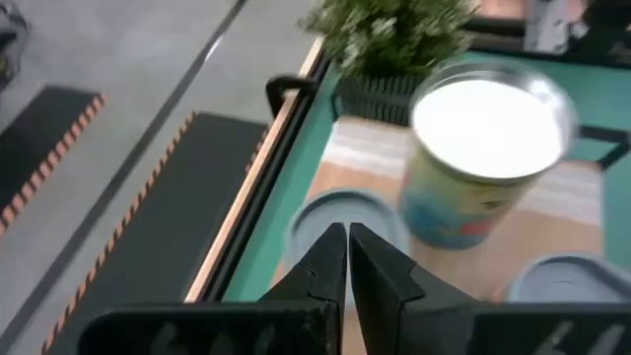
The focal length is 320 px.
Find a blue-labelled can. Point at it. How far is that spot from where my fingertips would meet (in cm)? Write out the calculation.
Where the fingertips would meet: at (347, 236), depth: about 11.0 cm
Blue-labelled can: at (494, 113), depth: about 14.7 cm
Ahead = object depth - fingertip depth = 14.7 - 11.0 = 3.7 cm
Right of the fingertips: about 7.1 cm
Down from the fingertips: about -5.0 cm
Total distance = sqrt(ahead^2 + right^2 + down^2) = sqrt(3.7^2 + 7.1^2 + (-5.0)^2) = 9.4 cm
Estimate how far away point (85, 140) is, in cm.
160.0
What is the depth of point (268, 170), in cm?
41.9
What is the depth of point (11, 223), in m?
1.42
